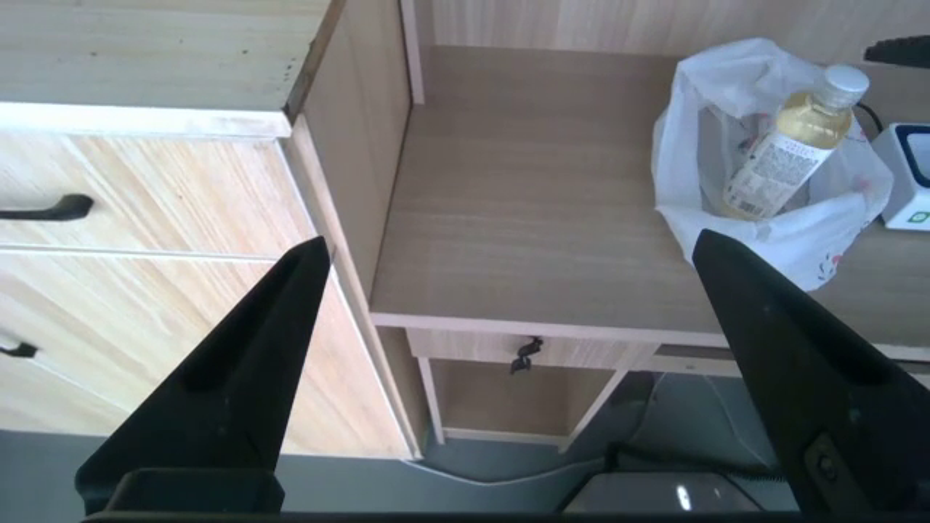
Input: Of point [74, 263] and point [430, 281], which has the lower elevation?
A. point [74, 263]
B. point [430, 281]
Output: B.
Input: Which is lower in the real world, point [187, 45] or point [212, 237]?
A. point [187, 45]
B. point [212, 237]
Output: B.
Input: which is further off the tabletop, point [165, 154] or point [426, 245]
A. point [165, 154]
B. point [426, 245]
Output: A.
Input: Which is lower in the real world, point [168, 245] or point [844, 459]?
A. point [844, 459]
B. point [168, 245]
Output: B.
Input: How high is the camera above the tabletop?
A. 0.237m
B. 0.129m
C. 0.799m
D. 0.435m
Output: D.
